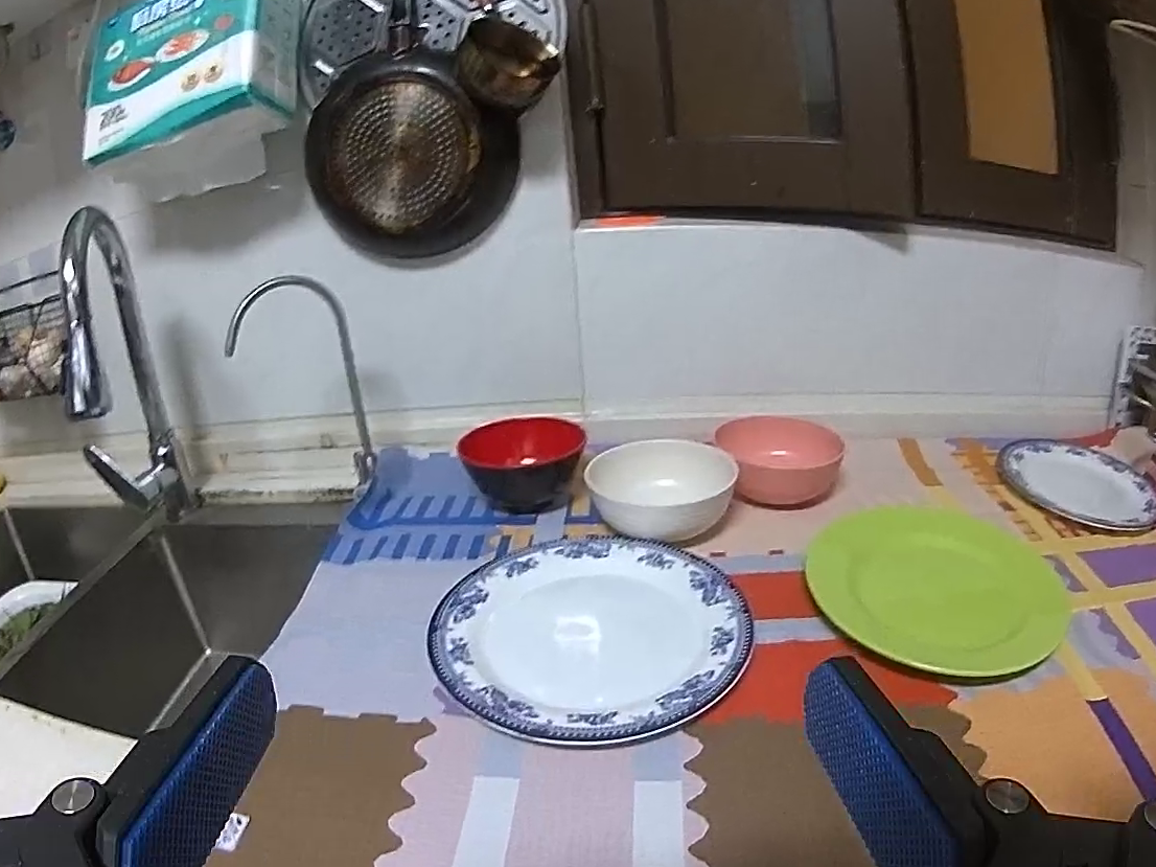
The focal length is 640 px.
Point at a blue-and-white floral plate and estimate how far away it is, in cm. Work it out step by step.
Location: (601, 637)
Opposite edges: (428, 641), (752, 641)
Apparent size = 752 - 428 = 324 px
True size ≈ 21.5 cm
Distance from the camera = focal length * true size / apparent size = 640 * 21.5 / 324 = 42.5 cm
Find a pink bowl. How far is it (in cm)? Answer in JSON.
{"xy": [787, 449], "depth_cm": 61.6}
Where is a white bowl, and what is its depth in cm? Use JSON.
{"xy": [648, 477], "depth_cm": 58.6}
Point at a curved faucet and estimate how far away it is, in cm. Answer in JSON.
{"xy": [364, 458], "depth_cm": 63.7}
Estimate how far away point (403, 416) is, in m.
0.728
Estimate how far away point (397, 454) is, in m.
0.689
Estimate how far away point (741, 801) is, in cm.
29.2
